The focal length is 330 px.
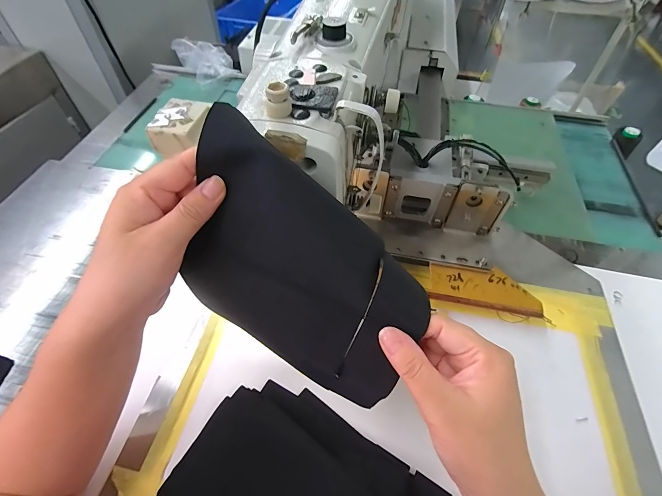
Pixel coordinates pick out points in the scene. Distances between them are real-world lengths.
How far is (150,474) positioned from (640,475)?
0.486 metres

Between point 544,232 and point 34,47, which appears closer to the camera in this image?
point 544,232

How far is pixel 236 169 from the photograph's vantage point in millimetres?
211

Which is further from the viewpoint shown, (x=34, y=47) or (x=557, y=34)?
(x=34, y=47)

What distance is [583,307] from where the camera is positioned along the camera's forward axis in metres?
0.442

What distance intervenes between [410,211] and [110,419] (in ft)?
1.365

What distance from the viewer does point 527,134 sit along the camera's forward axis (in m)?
0.679

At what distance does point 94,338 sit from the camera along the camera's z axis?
0.209 metres

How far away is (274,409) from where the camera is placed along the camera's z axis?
14.52 inches

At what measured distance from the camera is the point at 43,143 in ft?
3.102

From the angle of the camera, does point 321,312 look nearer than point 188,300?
Yes

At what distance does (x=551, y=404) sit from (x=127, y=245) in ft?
1.468

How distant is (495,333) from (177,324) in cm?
39.3

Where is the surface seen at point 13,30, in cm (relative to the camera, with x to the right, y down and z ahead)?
(-80.6, -55.3, 84.9)

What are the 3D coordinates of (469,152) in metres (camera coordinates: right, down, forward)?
(0.201, -0.139, 0.485)

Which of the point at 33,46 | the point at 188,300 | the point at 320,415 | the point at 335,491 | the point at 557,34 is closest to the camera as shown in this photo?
the point at 335,491

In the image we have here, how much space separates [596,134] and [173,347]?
85.6cm

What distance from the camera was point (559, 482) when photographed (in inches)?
13.41

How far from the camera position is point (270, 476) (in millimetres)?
336

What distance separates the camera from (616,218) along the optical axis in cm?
54.6

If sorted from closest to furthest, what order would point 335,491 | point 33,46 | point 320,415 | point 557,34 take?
1. point 335,491
2. point 320,415
3. point 557,34
4. point 33,46

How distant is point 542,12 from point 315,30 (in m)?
0.697

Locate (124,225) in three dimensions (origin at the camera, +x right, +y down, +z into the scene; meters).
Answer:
(-0.119, -0.013, 0.193)
